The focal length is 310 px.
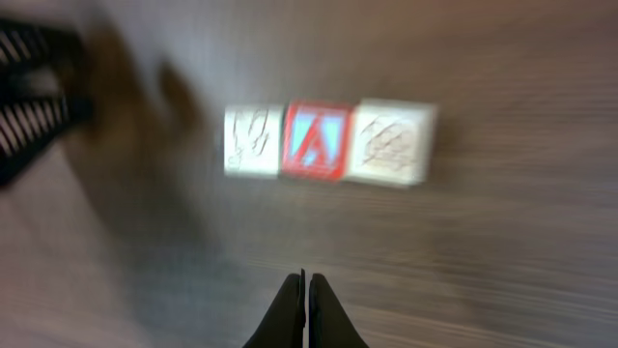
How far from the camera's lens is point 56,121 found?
0.20 metres

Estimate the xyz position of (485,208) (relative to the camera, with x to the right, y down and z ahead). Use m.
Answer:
(0.083, 0.016, 0.144)

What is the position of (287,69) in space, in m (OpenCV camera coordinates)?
(-0.010, -0.056, 0.169)

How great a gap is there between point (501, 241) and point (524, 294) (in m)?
0.03

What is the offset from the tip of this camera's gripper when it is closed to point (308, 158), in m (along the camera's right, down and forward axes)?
(0.001, -0.041, 0.044)

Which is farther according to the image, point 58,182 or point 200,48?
point 58,182

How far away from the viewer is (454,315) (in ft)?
0.50

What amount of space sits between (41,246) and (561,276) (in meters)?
0.34

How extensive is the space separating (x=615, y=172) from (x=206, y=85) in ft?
0.66

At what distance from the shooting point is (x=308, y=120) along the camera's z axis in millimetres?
136

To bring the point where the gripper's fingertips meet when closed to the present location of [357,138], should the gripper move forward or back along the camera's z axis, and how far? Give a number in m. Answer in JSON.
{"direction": "forward", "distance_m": 0.036}

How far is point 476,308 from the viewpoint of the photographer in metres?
0.15

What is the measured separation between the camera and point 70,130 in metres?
0.23

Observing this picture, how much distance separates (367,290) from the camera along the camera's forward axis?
166 mm

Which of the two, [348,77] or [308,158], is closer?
[308,158]

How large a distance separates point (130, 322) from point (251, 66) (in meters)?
0.20

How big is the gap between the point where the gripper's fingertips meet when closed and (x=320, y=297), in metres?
0.02

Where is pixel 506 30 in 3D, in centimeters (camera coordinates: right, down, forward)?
(8.7, -6.2, 13.5)

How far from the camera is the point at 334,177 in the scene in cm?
13.5

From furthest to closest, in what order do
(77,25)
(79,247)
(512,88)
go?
(79,247) → (77,25) → (512,88)

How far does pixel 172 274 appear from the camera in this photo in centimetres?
20.8

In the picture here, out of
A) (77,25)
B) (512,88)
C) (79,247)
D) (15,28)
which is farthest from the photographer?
(79,247)

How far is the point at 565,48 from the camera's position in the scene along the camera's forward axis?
0.13 meters

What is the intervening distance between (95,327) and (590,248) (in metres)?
0.31

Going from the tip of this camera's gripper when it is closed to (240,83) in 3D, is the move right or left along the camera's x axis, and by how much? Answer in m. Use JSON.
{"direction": "left", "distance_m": 0.037}

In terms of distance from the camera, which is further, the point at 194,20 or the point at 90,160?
the point at 90,160
